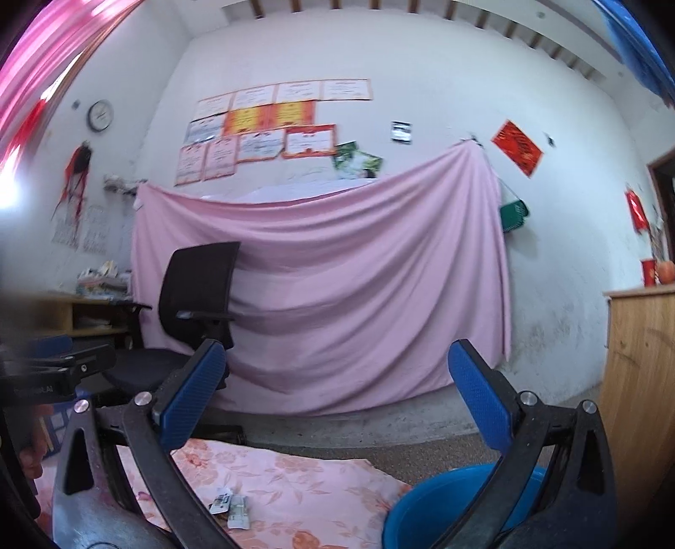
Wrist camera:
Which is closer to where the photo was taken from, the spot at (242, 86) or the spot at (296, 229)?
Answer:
the spot at (296, 229)
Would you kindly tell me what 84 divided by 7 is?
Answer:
84 divided by 7 is 12.
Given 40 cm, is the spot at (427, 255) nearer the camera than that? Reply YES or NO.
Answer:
NO
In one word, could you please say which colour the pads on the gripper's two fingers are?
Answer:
Blue
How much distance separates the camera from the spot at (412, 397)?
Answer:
approx. 103.5 cm
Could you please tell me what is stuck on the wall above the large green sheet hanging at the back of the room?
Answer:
The large hanging sheet is actually pink, and above it are several certificate-like papers in rows.
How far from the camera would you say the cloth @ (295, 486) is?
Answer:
approx. 25.1 cm
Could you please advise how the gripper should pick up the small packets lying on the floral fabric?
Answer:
Lower the open fingers around one packet and pinch it gently, taking care not to catch the fabric underneath.
